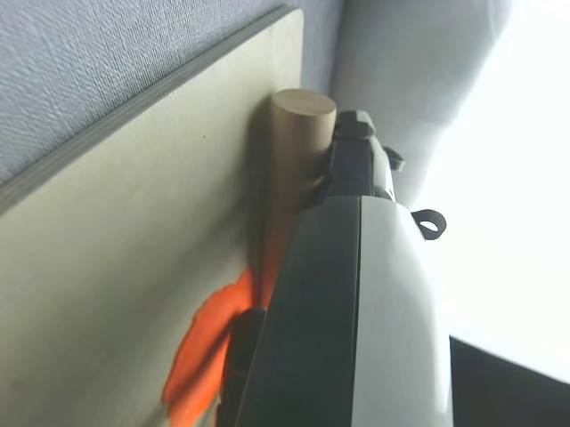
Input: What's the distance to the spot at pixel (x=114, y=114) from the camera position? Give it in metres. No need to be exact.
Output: 0.06
